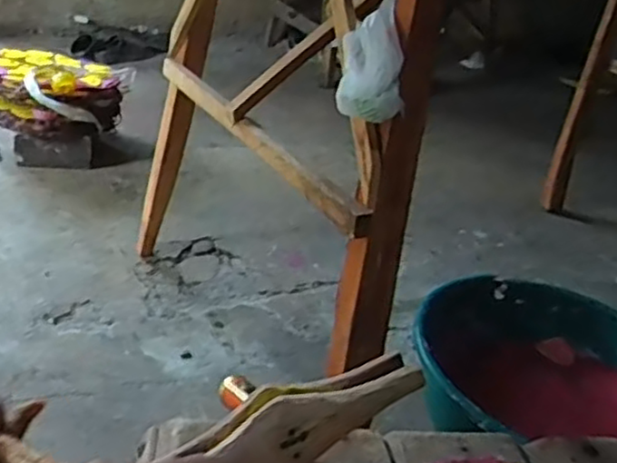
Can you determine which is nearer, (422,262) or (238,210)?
(422,262)

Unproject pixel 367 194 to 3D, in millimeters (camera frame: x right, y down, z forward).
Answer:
(67, -44, 818)

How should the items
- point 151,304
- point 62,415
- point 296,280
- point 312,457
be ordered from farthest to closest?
point 296,280 > point 151,304 > point 62,415 > point 312,457

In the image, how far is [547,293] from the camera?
1309 mm

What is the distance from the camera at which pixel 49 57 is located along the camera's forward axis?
6.090 feet

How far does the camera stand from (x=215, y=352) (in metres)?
1.287

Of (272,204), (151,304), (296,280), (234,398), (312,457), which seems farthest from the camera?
(272,204)

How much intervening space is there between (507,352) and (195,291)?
62.1 centimetres

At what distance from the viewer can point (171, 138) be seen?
4.401 ft

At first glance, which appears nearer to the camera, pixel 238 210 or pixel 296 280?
pixel 296 280

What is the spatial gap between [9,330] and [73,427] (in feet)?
0.872

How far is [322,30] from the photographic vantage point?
94.0 cm

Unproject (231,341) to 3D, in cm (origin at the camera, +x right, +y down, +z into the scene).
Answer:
(-14.8, 20.8, 132.6)

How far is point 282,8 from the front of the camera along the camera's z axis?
2.818 metres

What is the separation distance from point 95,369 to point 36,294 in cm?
24.6

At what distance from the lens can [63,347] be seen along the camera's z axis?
1218 mm

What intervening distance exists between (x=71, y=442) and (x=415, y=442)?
564mm

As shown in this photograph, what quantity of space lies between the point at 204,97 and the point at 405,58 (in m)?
0.487

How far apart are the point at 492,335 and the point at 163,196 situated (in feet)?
2.289

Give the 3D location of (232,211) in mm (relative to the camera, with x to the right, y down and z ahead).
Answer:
(-216, -59, 1932)

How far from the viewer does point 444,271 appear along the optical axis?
5.364 feet

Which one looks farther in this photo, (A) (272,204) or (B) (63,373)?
(A) (272,204)

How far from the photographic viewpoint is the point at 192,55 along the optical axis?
1.243 meters
